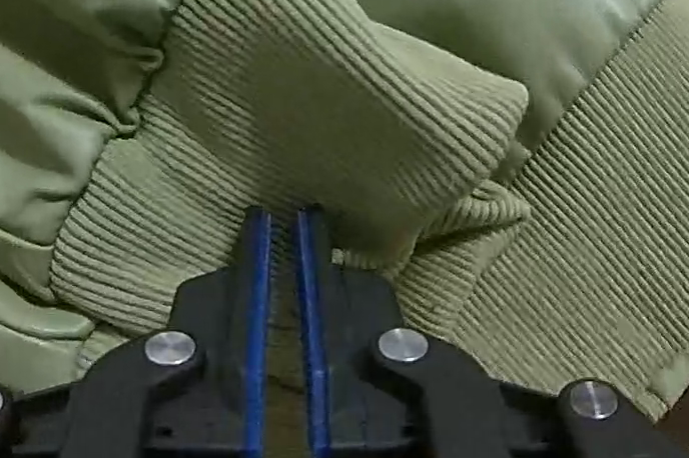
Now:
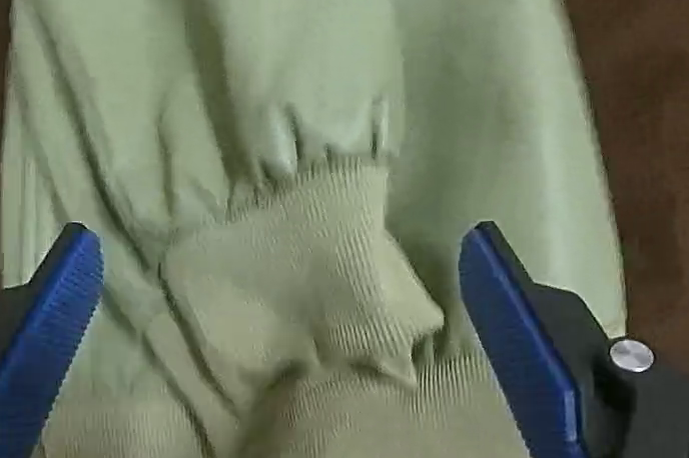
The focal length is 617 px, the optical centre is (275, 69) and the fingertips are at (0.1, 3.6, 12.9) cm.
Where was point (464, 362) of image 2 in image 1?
[574, 119]
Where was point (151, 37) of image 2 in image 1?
out of view
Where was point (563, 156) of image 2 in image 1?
out of view
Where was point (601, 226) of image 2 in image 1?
out of view
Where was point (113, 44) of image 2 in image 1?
out of view
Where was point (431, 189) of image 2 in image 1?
out of view
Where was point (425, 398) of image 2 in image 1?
[554, 214]
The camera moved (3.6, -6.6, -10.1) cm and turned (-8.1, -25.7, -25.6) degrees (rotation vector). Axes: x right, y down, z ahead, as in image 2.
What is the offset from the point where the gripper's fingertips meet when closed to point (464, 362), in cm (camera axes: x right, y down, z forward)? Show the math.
Same point in image 1: (574, 119)
Lens distortion: significant, but it mostly cancels in the depth
With the camera's turn undone = (574, 119) rotated by (8.1, 25.7, 25.6) degrees = (963, 285)
Parallax in x = 963 - 464 = 499 px
Pixels from centre = 963 - 275 = 688 px
Depth = (focal length * move right - pixels from centre * move ahead) / parallax = (617 * 3.6 - 688 * (-10.1)) / 499 = (2221.2 - (-6948.8)) / 499 = 9170 / 499 = 18.4 cm
Right of the camera ≈ 6.4 cm
Down from the camera ≈ 9.9 cm
From the fingertips = (right, down, depth) - fingertips = (6.4, 9.9, 18.4) - (0.1, 3.6, 12.9) = (6.3, 6.3, 5.5) cm
Would the fingertips close on that exact spot? no
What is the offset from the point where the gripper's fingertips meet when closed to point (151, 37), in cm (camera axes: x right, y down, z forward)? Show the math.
Same point in image 1: out of view, so can't triangulate
Depth by eye ≈ 28.2 cm
Right of the camera = (x - centre x) * depth / focal length = (151 - 275) * 28.2 / 617 = -5.7 cm
Down from the camera = (y - centre y) * depth / focal length = (37 - 69) * 28.2 / 617 = -1.5 cm
From the fingertips = (right, down, depth) - fingertips = (-5.7, -1.5, 28.2) - (0.1, 3.6, 12.9) = (-5.8, -5.1, 15.3) cm
Would the fingertips close on that exact spot? no
